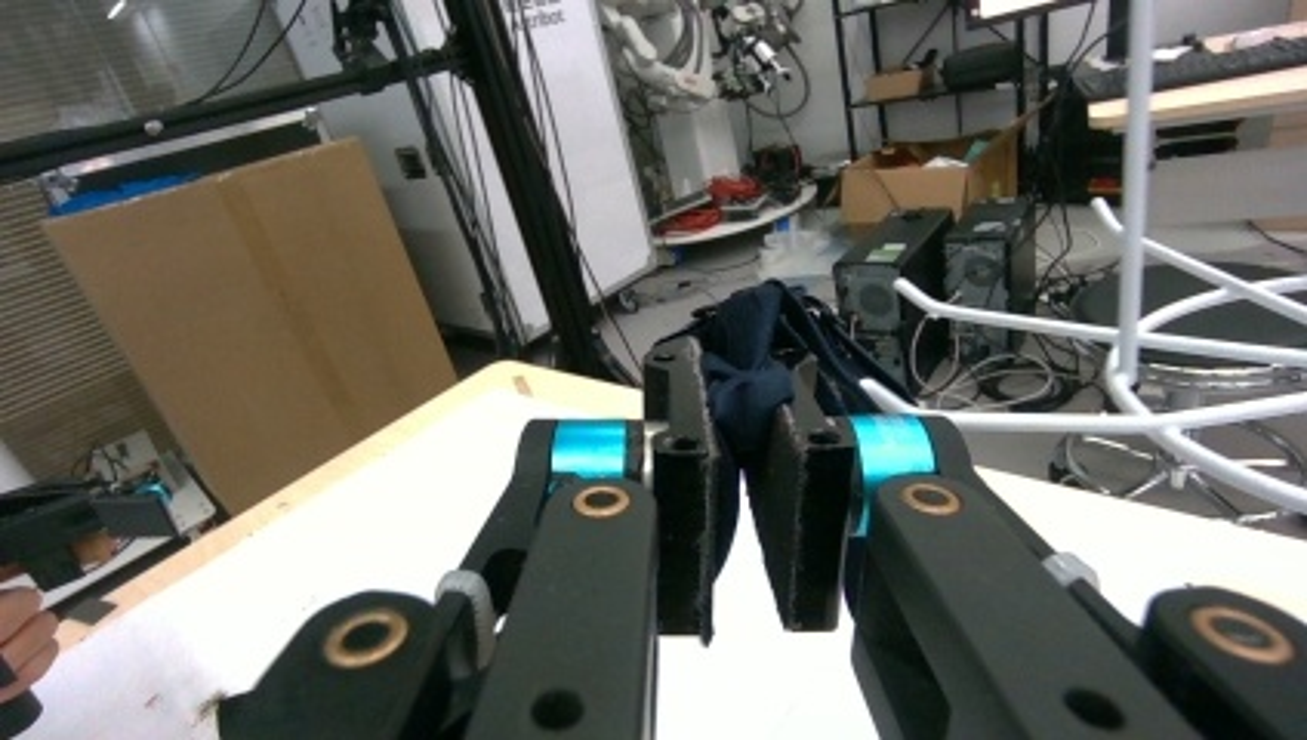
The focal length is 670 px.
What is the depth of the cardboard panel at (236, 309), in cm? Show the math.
Physical span ≈ 73.1 cm
Edges: (135, 371), (389, 219)
Apparent span = √((389 - 135)² + (371 - 219)²) = 296 px
Distance = focal length × physical span / apparent span = 670 × 73.1 / 296 = 165.5 cm
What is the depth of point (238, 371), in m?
1.730
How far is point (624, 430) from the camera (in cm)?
8.5
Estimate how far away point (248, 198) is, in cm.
168.3
